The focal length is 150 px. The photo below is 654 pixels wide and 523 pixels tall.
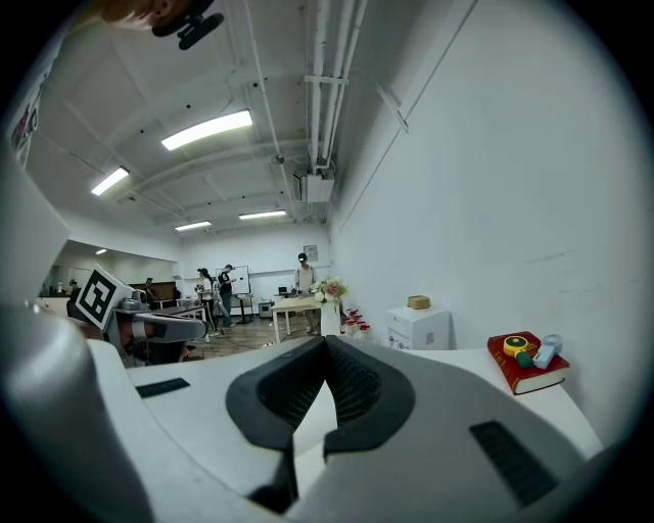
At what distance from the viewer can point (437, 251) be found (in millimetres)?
846

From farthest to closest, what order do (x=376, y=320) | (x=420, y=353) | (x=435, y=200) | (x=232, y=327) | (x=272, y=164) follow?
(x=232, y=327)
(x=272, y=164)
(x=376, y=320)
(x=435, y=200)
(x=420, y=353)

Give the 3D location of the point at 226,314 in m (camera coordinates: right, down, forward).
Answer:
(-2.726, 1.503, 3.802)

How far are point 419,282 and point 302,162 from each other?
2887 millimetres

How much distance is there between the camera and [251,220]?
500.7 centimetres

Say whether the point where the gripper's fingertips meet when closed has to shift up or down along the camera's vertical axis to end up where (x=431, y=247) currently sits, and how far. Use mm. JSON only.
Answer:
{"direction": "up", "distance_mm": 138}

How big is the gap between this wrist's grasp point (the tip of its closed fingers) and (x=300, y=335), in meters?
3.382

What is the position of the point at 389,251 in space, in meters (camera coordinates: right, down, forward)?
(0.663, -0.088, 1.477)

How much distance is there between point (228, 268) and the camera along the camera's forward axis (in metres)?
4.255

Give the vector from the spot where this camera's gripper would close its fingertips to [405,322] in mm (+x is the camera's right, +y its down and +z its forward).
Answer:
(459, 289, 660)

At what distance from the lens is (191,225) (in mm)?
3783

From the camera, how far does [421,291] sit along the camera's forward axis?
1028 mm

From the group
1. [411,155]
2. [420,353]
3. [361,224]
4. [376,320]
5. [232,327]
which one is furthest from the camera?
[232,327]

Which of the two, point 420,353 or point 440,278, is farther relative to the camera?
point 440,278

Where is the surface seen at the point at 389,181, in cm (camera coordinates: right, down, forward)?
(62.1, -74.5, 129.5)

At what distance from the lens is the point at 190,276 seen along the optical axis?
466.9cm

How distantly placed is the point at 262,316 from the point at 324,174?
177.93 inches

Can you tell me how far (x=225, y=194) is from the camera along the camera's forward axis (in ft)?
12.158

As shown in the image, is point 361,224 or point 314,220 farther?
point 314,220

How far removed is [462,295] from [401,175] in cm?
100.8

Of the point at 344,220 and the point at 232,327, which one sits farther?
the point at 232,327

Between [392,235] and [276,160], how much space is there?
6.603ft

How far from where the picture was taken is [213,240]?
16.139 ft

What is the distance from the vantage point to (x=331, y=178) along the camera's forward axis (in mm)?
2800

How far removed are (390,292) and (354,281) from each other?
1.382 metres

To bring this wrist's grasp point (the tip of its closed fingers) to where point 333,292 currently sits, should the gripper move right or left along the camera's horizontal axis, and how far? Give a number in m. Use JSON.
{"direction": "right", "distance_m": 0.051}

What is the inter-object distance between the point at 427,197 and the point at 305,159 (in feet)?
8.545
